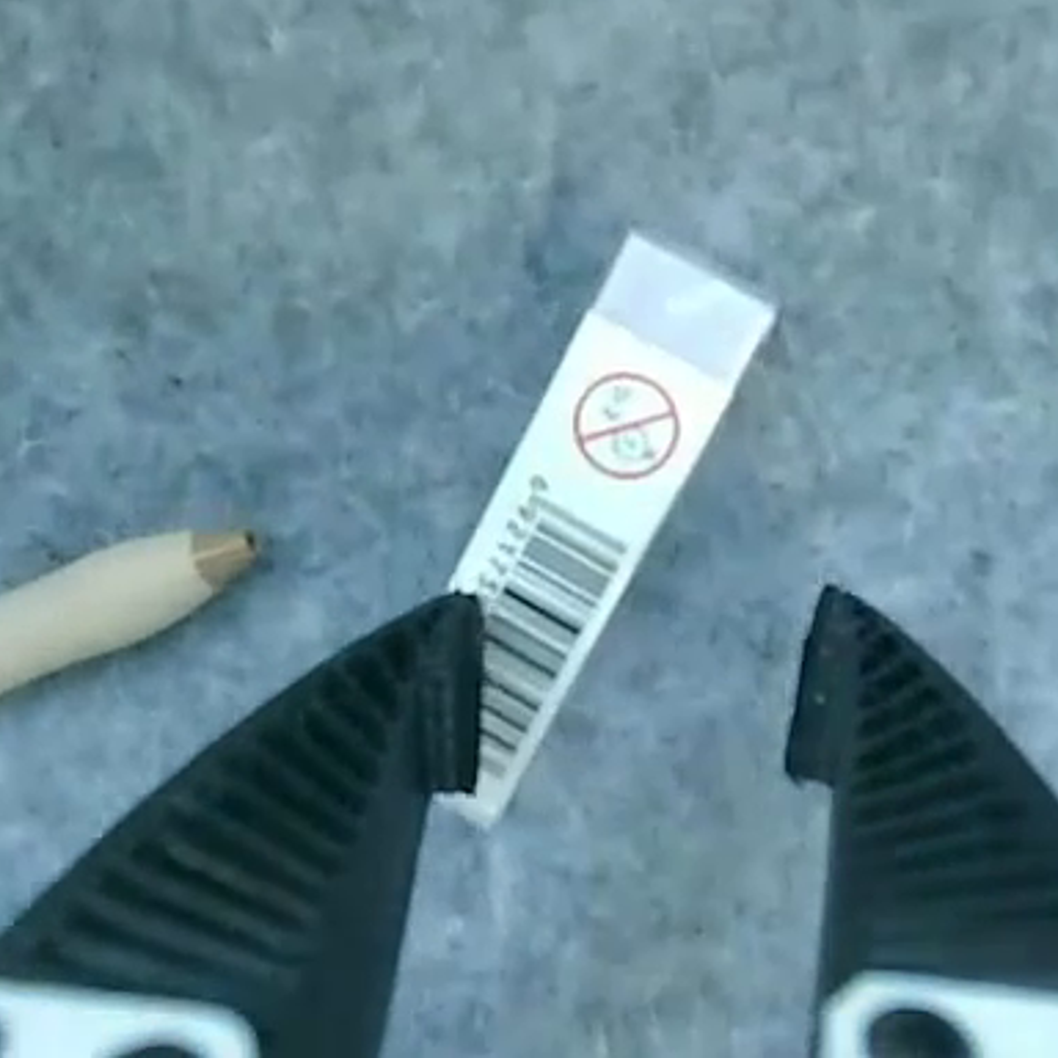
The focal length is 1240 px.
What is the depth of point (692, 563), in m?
0.13
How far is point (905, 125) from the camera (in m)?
0.12
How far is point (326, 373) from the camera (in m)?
0.14
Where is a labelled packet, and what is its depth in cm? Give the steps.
Location: (610, 497)
Edges: (495, 493), (635, 570)
Size in the image = sqrt((635 - 495)**2 + (570 - 493)**2) = 160 px
Real size ~ 1.5 cm
Depth = focal length * real size / size in the image = 1240 * 1.5 / 160 = 11.6 cm
